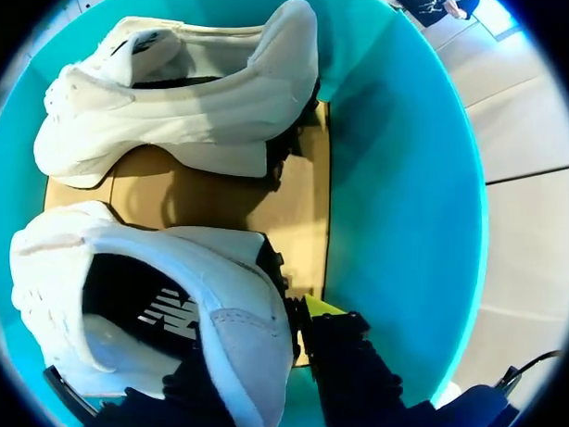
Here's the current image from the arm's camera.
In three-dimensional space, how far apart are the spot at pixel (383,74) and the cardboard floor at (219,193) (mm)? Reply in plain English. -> Approximately 157 mm.
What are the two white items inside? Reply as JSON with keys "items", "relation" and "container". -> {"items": "white shoes", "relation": "in", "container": "turquoise container"}
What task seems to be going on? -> A gripper seems to be placing shoes into a container or picking them out of it.
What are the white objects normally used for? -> Wearing on the feet
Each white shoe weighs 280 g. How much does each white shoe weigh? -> Each white shoe weighs 280 g.
